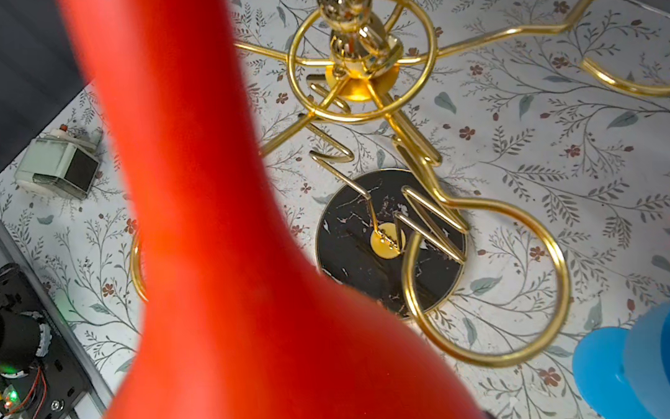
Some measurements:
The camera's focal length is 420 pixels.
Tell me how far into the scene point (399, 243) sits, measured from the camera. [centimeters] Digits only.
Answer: 43.1
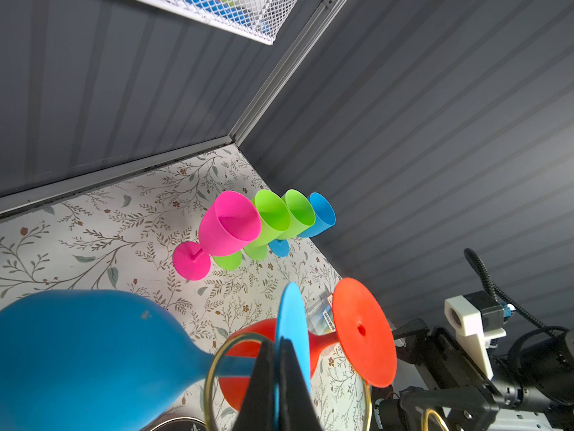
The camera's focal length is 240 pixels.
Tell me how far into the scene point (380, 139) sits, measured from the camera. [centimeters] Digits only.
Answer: 64.8
